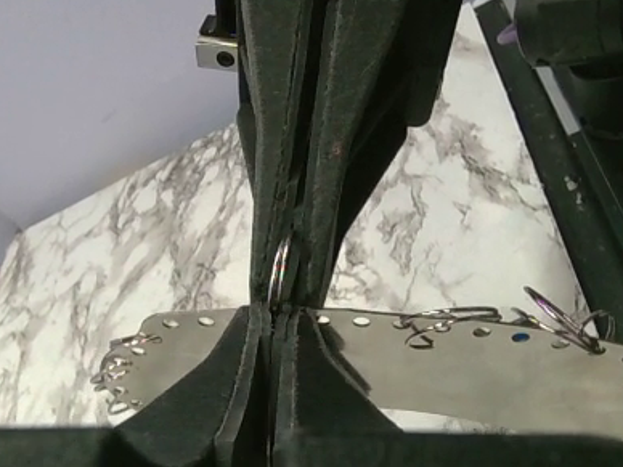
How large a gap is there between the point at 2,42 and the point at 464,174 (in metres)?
0.569

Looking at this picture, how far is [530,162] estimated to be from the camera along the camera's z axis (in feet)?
1.600

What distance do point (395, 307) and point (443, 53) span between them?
1.000 ft

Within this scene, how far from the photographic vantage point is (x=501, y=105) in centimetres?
54.7

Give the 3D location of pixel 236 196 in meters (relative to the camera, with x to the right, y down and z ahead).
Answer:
(-0.080, -0.039, 0.674)

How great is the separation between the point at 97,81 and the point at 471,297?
0.560 meters

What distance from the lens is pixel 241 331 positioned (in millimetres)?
124

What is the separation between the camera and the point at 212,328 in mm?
158

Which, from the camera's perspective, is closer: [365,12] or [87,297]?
[365,12]

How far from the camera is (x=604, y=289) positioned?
397 millimetres

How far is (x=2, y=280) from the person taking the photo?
852mm

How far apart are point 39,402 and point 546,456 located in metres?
0.679

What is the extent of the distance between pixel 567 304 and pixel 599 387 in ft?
0.861

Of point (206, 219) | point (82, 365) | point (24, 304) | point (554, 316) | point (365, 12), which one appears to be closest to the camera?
point (365, 12)

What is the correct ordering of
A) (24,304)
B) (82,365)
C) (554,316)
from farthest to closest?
(24,304) > (82,365) > (554,316)

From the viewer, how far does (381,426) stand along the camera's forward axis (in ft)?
0.258

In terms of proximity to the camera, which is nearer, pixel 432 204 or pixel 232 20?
pixel 232 20

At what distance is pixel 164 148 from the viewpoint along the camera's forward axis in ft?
2.810

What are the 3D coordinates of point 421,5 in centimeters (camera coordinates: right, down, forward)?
(2.9, -6.1, 16.8)

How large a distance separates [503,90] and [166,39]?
15.79 inches

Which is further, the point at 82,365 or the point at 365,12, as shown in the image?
the point at 82,365

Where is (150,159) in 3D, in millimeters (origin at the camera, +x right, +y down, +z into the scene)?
(-223, -102, 871)

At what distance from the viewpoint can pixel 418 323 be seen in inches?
5.70
